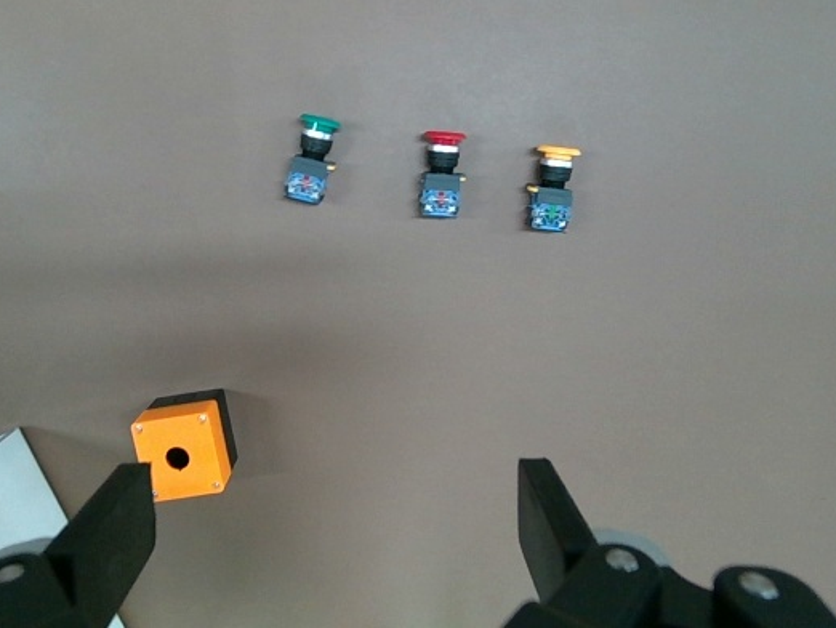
From the wrist camera view, how far is the orange switch box at <183, 434> from the fingertips? I need it in cm. Round it.
Answer: 44
